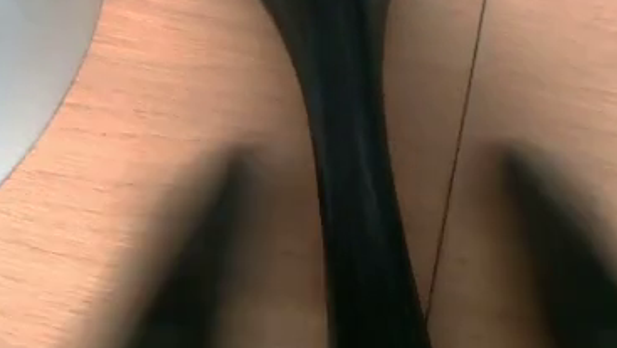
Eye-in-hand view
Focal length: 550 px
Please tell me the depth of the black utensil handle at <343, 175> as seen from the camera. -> 11.7cm
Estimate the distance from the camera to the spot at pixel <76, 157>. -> 13.7cm
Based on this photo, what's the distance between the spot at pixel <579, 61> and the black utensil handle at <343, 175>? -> 7.0cm
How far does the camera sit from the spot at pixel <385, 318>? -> 11.1cm
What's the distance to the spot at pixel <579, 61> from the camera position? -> 13.6cm
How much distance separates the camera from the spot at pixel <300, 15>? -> 12.5cm
